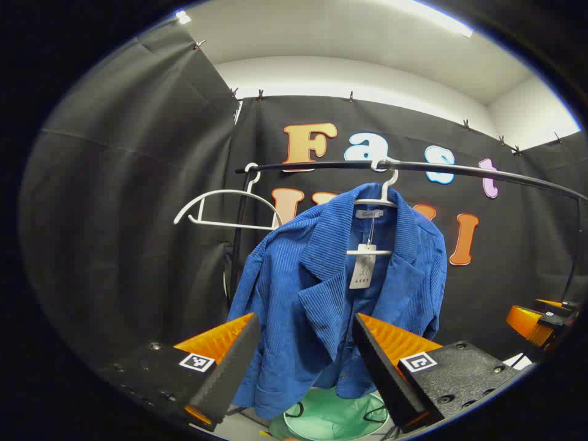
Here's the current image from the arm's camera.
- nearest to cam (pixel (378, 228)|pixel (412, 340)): Pixel (412, 340).
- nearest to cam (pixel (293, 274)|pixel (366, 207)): Pixel (293, 274).
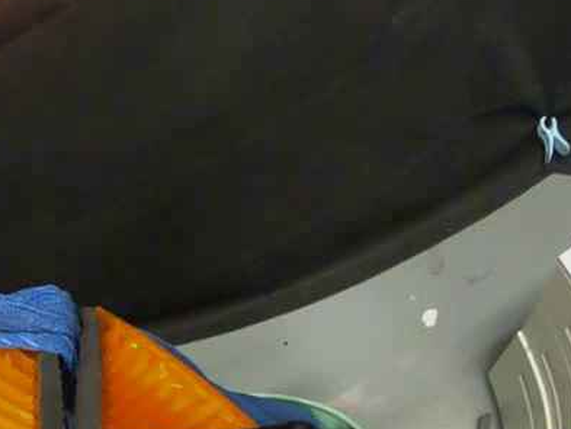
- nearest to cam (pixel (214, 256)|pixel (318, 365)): Pixel (214, 256).
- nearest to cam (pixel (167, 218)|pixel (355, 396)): Pixel (167, 218).
